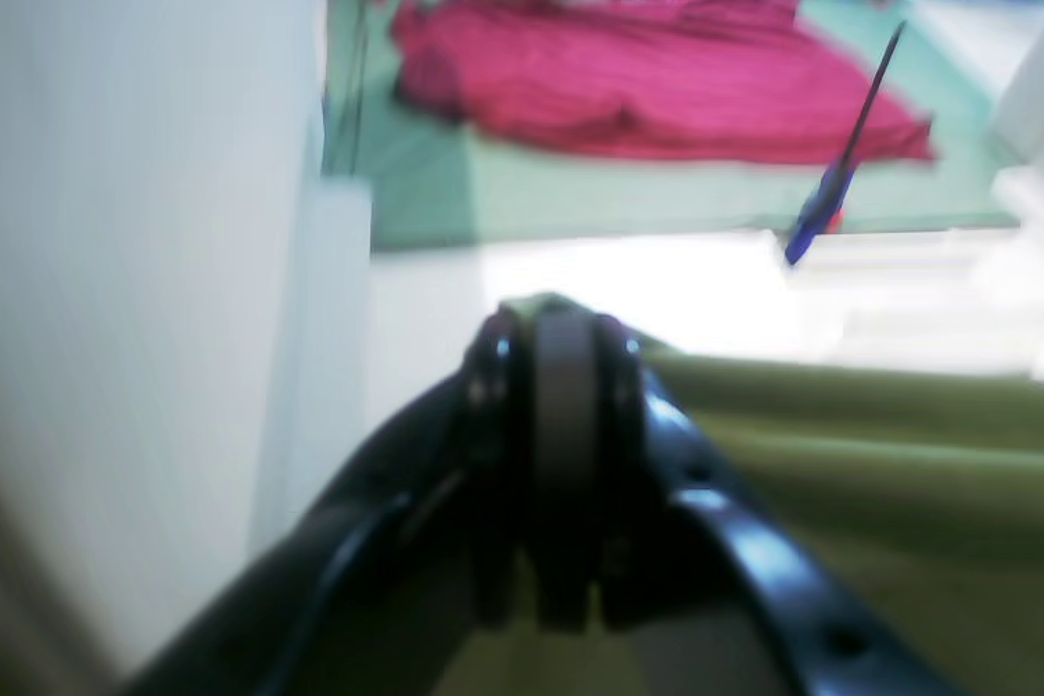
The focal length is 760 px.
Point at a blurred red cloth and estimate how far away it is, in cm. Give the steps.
Position in the image: (644, 74)
Edges: (400, 60), (871, 78)
Apparent size = √((871 - 400)² + (78 - 60)²) = 471 px
Real size ≈ 62.7 cm
Depth = focal length · real size / apparent size = 760 · 62.7 / 471 = 101.2 cm
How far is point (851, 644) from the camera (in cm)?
6.3
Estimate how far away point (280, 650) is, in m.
0.061
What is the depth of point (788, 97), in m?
0.964
